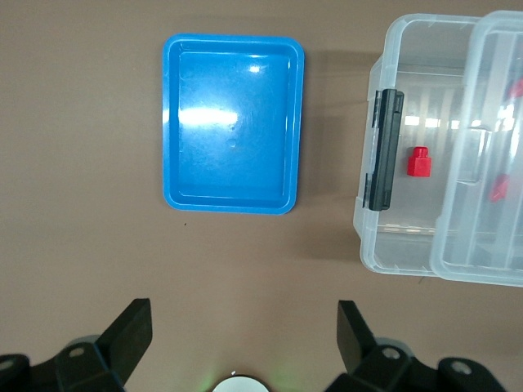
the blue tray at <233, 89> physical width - 10.3 inches
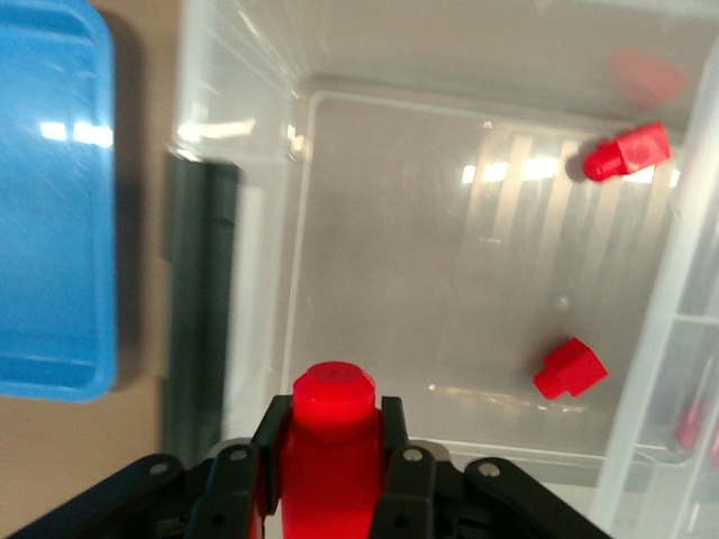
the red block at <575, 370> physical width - 2.2 inches
